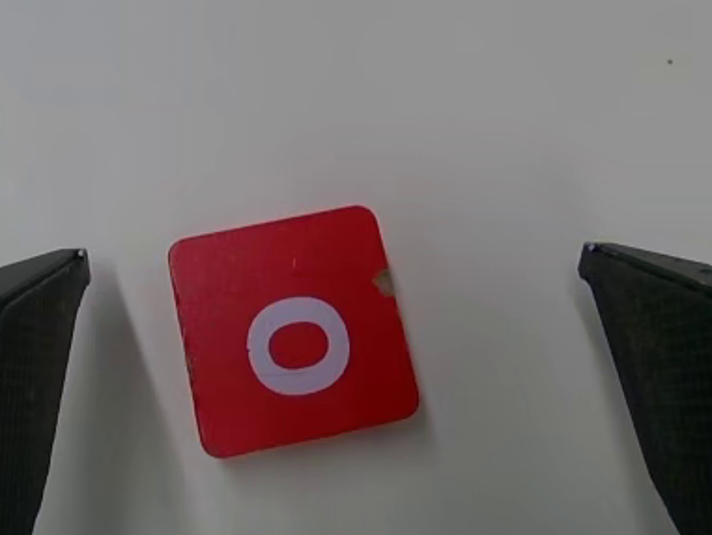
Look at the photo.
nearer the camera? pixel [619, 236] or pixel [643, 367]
Pixel [643, 367].

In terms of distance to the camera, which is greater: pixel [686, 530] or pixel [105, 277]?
Pixel [105, 277].

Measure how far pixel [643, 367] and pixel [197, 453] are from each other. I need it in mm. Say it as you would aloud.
Sixty-three millimetres.

